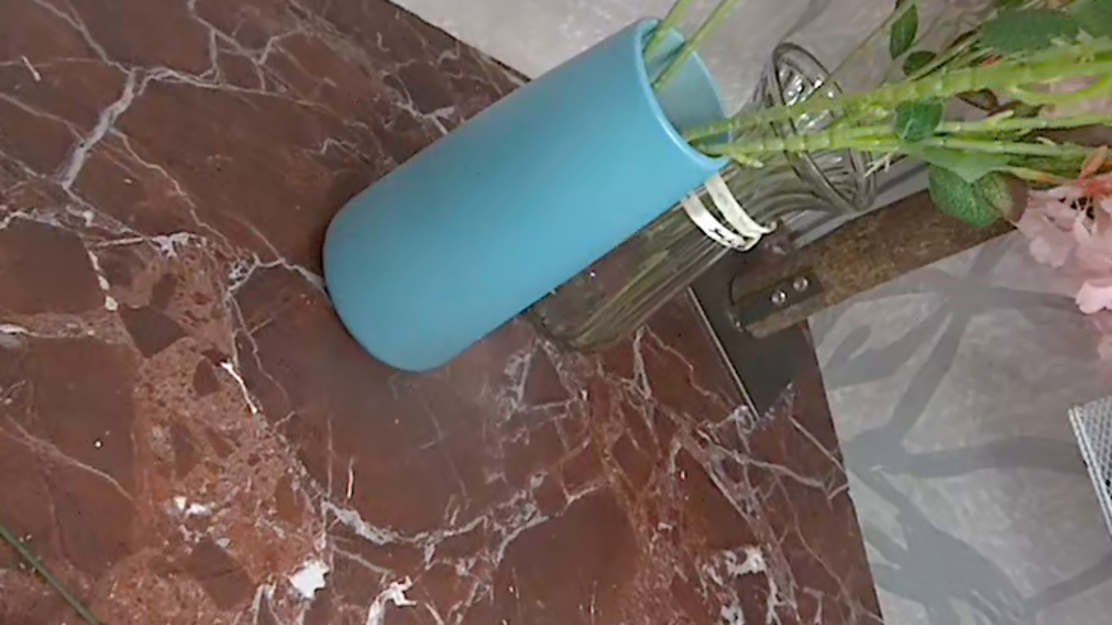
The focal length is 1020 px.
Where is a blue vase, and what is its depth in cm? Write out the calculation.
Position in the image: (498, 216)
Edges: (342, 321), (704, 70)
Size in pixels = √((704 - 342)² + (321 - 70)²) = 441 px
Actual size ≈ 21.9 cm
Depth = focal length · actual size / size in pixels = 1020 · 21.9 / 441 = 50.7 cm
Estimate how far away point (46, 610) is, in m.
0.390
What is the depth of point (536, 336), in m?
0.664
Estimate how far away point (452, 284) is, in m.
0.505
